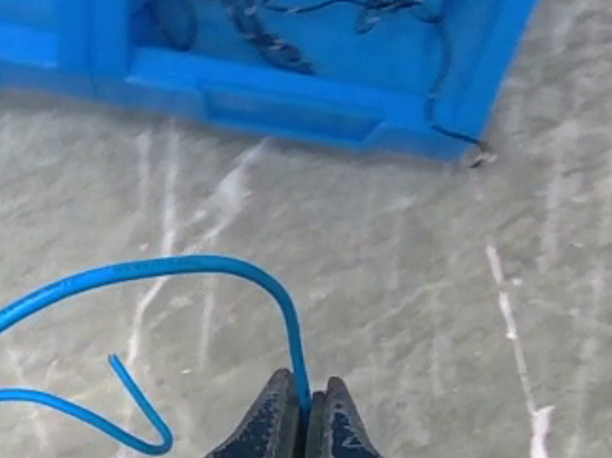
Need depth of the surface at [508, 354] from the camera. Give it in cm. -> 37.1 centimetres from the camera.
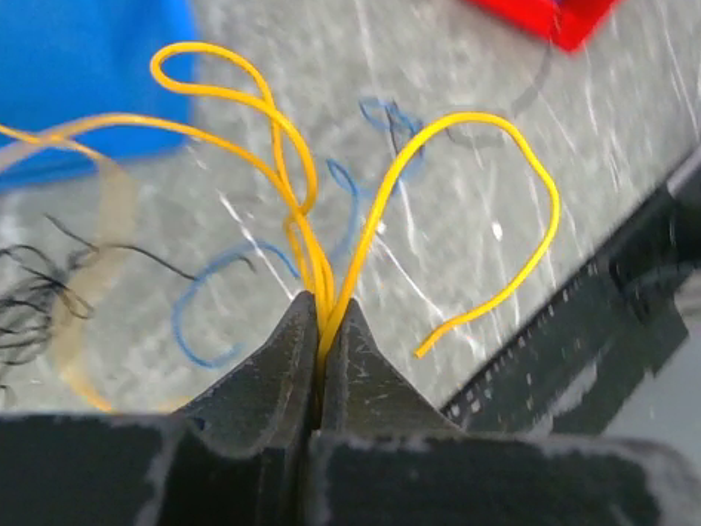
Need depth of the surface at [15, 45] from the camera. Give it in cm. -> 35.3 centimetres from the camera.
